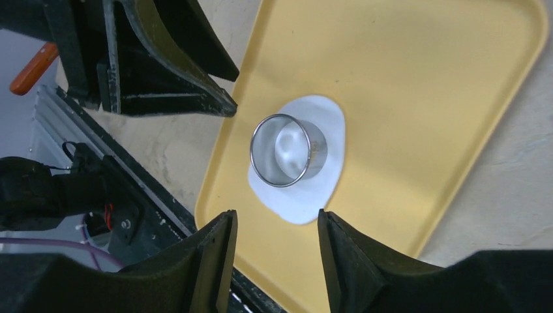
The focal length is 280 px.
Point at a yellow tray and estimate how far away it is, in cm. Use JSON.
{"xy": [421, 63], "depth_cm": 21.2}
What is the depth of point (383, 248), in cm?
9.0
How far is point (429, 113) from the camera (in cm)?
21.1
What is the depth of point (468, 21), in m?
0.20
